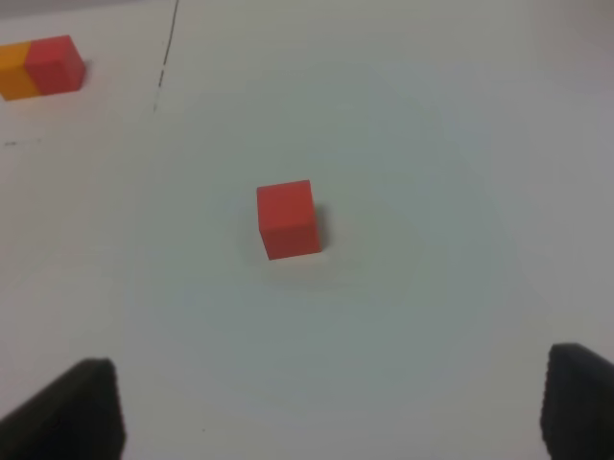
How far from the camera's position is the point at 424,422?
337 mm

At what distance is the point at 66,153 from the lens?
521 millimetres

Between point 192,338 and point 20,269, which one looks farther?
point 20,269

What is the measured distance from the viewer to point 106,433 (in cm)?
11.2

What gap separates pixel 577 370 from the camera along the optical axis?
0.105m

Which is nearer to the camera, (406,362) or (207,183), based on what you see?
(406,362)

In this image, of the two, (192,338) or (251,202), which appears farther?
(251,202)

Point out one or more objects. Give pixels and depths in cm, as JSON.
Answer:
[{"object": "red cube", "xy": [289, 218], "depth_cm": 39.1}]

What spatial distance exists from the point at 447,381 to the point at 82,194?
1.079 feet

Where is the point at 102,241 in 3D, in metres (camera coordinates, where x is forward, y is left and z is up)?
(0.453, 0.158, -0.006)

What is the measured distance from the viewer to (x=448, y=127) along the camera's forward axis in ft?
1.576

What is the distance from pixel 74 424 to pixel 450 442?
273mm

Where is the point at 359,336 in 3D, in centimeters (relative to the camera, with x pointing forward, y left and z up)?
(37.5, -3.5, -6.7)

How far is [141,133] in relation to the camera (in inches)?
20.68

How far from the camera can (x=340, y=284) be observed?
1.316 feet

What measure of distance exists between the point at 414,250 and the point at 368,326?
0.225 ft

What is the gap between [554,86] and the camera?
49.5cm

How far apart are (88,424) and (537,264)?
34.8 cm
